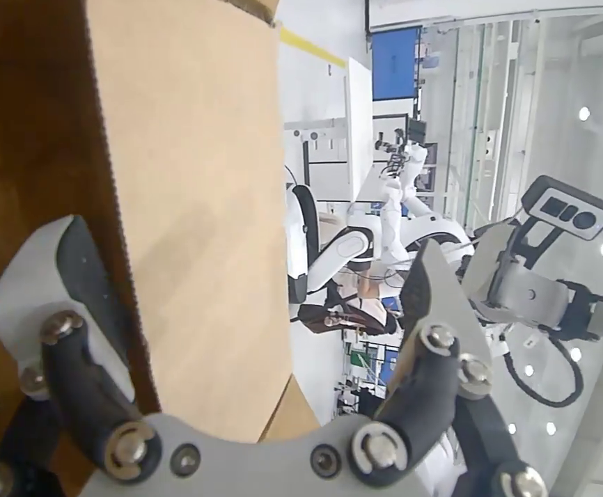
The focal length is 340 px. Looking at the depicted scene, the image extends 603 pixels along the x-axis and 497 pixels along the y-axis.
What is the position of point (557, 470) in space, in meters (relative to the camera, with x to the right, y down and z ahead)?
(3.958, 3.453, 5.455)

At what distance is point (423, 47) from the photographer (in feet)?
18.349

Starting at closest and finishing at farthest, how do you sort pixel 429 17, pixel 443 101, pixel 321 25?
pixel 321 25, pixel 429 17, pixel 443 101

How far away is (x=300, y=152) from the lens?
284.5 cm

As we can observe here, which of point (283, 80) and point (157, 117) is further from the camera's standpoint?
point (283, 80)

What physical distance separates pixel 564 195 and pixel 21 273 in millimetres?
395

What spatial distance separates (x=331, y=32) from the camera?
140.41 inches

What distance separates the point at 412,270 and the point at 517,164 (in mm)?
6794

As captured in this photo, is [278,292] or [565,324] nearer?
[278,292]

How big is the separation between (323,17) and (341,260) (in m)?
2.713

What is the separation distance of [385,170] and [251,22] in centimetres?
155.5

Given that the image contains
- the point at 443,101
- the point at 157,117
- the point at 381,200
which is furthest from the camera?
the point at 443,101

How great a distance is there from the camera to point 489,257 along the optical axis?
0.287 meters

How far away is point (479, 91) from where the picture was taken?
570.2cm

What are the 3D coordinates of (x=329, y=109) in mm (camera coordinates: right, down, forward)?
(316, -1571, 3732)

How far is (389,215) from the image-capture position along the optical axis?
64.29 inches

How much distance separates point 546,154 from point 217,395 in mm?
6891

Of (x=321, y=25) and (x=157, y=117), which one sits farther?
(x=321, y=25)

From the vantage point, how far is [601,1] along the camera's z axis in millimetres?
3877

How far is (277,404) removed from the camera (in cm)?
22.3

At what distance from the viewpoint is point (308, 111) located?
301.3cm

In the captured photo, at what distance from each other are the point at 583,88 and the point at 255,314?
6.886 meters

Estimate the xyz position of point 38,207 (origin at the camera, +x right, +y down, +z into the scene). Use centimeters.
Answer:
(-16.5, -2.5, 18.6)
